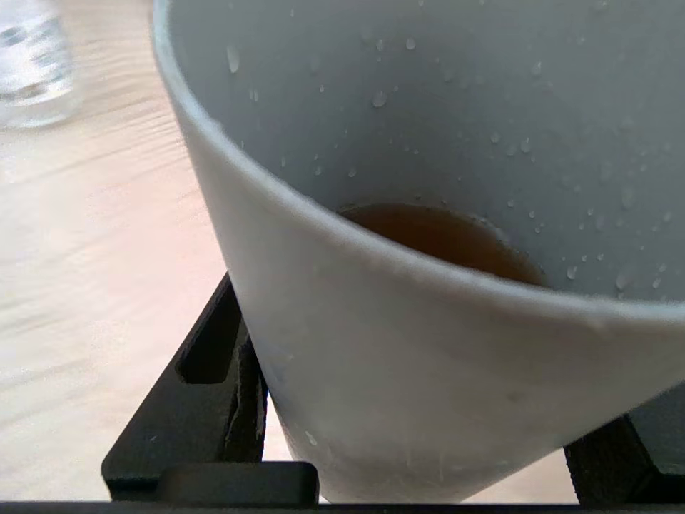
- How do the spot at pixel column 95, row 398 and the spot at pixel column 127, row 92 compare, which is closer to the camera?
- The spot at pixel column 95, row 398
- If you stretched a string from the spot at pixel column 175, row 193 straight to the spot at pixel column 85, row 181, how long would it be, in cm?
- Roughly 6.7 centimeters
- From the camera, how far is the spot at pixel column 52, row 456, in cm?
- Roughly 21.6 centimeters
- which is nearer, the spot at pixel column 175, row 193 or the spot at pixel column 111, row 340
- The spot at pixel column 111, row 340
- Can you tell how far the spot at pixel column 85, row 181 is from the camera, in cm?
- Roughly 35.2 centimeters
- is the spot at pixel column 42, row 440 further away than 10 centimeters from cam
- Yes
